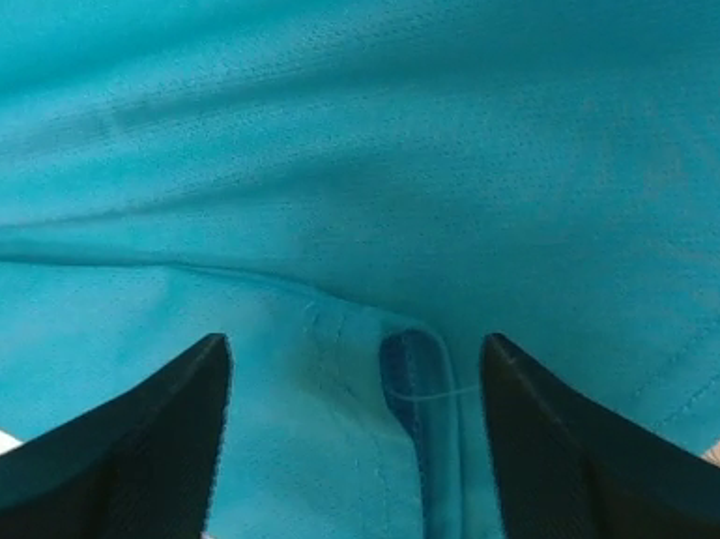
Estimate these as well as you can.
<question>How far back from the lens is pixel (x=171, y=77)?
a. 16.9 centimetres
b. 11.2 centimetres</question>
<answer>a</answer>
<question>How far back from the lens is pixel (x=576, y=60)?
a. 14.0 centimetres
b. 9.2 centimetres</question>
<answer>a</answer>
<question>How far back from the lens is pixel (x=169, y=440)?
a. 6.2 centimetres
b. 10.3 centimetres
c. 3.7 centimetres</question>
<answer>b</answer>
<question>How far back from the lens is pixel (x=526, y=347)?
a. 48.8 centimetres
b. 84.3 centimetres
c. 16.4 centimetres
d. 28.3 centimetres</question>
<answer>c</answer>
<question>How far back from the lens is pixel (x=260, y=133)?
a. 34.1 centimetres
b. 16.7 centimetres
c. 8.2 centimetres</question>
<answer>b</answer>
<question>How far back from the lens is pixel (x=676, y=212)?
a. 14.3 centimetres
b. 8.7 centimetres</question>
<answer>a</answer>
